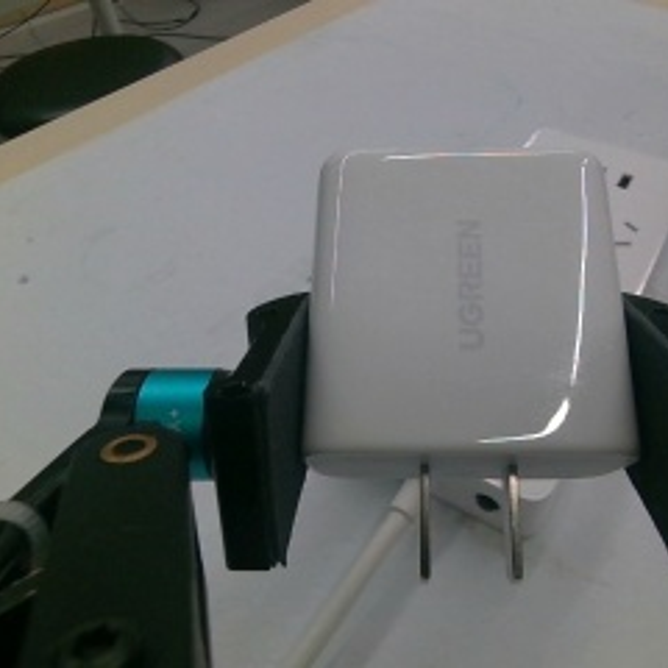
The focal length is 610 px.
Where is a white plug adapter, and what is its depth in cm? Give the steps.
Position in the image: (468, 382)
Edges: (310, 314), (622, 314)
Span in the image = 622 − 310 = 312 px
Physical span ≈ 4.6 cm
Distance = focal length × physical span ÷ span in the image = 610 × 4.6 ÷ 312 = 9.0 cm
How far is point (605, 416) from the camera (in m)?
0.09
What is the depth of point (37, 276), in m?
0.31
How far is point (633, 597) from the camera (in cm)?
20.3
